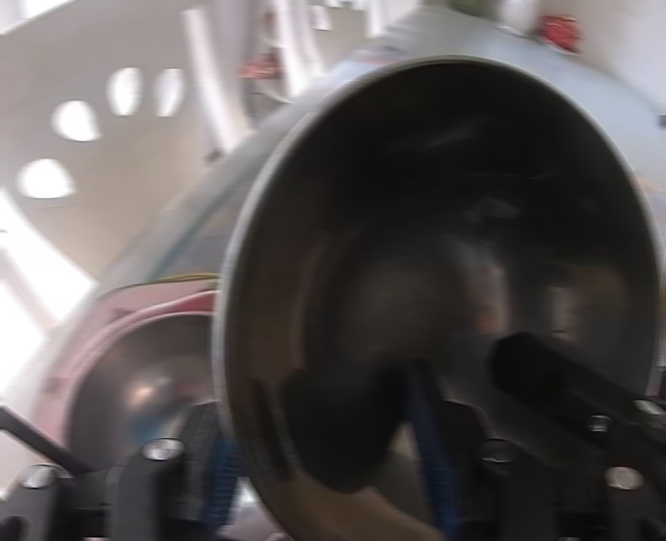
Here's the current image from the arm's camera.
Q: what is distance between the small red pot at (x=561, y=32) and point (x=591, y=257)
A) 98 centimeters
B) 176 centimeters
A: A)
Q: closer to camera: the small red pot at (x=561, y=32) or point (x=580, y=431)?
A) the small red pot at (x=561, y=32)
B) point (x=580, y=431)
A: B)
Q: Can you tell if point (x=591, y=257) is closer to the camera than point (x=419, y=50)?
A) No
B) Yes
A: B)
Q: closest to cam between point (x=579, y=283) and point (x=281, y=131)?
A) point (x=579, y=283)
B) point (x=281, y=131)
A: A)
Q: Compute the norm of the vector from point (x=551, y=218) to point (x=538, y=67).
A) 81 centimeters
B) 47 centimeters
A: A)
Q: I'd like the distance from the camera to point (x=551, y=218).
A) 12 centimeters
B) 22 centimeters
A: A)
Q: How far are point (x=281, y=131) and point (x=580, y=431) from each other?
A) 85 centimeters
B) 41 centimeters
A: B)
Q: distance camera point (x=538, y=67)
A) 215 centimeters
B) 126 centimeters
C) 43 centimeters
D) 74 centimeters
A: D)
